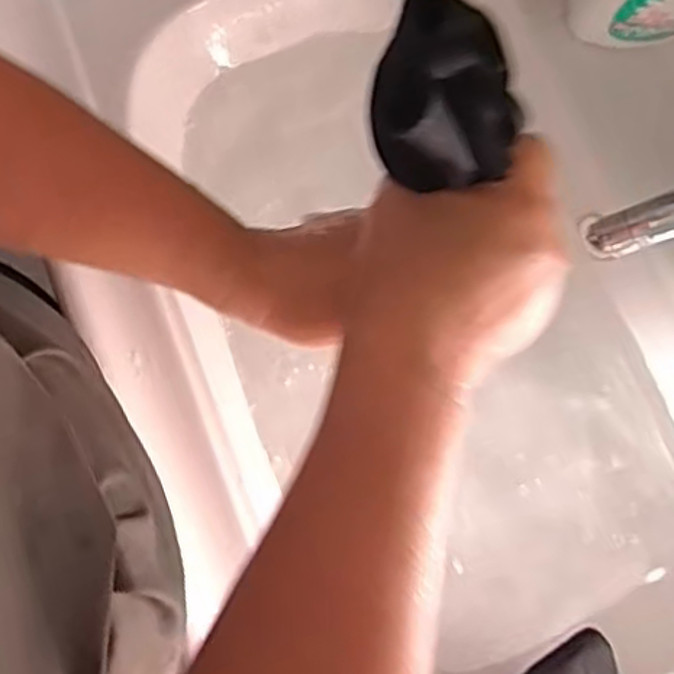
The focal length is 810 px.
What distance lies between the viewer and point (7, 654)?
0.203 metres

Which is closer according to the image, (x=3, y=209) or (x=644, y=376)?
(x=3, y=209)

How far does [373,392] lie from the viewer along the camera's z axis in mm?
312

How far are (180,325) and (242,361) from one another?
0.065m

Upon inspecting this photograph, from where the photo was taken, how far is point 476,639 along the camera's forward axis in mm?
557

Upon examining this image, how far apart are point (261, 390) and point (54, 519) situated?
281 millimetres

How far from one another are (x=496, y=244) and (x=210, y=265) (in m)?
0.119

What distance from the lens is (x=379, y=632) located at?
11.08 inches

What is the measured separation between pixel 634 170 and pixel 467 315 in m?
0.307

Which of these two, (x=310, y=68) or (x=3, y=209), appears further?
(x=310, y=68)

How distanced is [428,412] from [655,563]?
13.11 inches

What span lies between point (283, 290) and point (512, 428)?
30.3 cm

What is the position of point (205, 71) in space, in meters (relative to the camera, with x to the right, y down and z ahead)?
(-0.092, -0.183, 0.533)

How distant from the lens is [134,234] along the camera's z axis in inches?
13.34

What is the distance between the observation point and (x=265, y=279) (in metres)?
0.356

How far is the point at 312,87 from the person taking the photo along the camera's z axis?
1.864 feet

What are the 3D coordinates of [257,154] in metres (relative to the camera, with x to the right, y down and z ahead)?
(-0.059, -0.131, 0.565)

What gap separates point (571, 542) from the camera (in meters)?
0.591

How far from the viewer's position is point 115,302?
45.9 cm

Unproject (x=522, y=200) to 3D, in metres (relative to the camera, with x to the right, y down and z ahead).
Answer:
(0.066, -0.053, 0.320)
